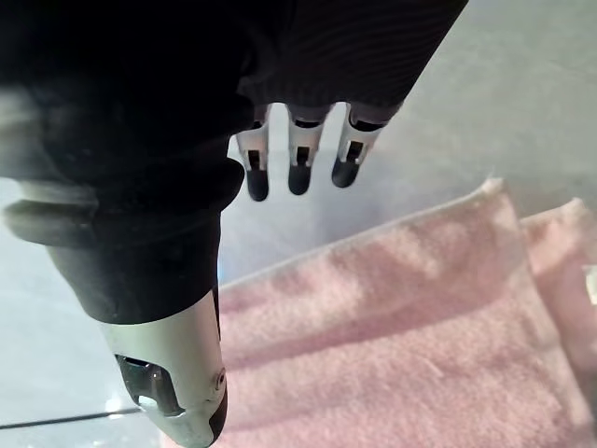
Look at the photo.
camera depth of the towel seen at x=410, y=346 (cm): 24
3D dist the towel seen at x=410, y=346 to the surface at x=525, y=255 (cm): 14
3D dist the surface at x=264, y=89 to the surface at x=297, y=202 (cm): 24
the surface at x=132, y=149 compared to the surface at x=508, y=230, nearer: surface at x=132, y=149
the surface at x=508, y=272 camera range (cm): 25
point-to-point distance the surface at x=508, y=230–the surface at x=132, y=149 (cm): 31
